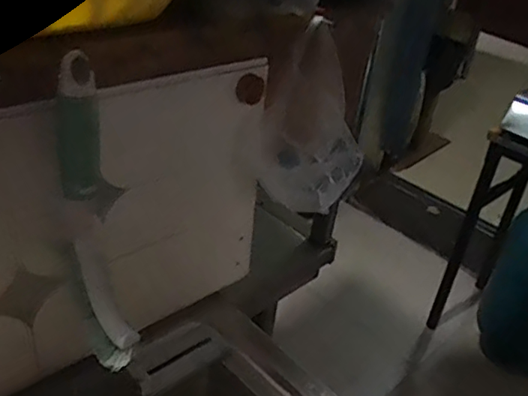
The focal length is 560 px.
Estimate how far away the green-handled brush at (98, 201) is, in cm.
44.8
